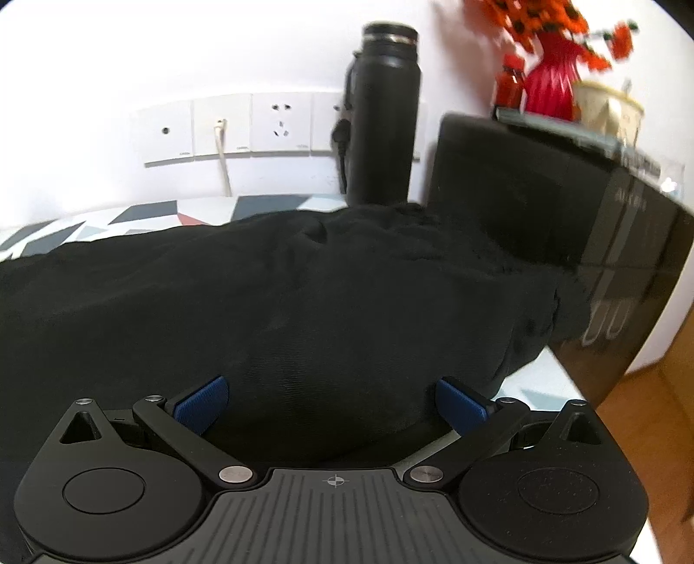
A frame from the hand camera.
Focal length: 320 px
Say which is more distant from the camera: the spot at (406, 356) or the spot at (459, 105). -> The spot at (459, 105), by depth.
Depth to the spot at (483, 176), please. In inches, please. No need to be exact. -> Looks like 13in.
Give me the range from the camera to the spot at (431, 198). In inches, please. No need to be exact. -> Close to 18in.
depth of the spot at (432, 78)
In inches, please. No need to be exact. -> The depth is 15in.
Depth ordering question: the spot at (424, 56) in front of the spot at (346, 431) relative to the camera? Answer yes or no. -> no
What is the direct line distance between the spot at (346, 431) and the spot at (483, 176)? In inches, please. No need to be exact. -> About 13in, straight-line.
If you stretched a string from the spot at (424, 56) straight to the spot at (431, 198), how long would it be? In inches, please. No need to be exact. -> About 9in, straight-line.
